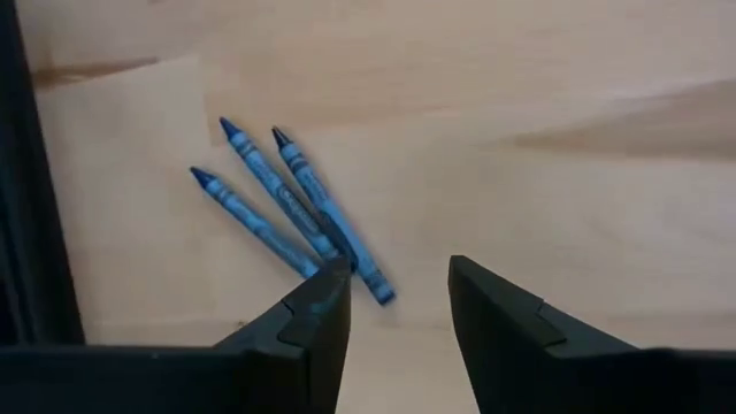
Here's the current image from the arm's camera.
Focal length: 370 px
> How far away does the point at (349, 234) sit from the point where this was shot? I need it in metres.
0.176 m
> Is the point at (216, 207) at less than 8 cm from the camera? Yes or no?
No
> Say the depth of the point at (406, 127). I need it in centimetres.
16.4 cm
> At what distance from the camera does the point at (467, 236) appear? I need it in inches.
6.5 in
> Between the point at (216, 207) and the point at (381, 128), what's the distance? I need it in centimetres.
9.5 cm
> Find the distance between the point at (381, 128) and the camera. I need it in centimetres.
16.7 cm
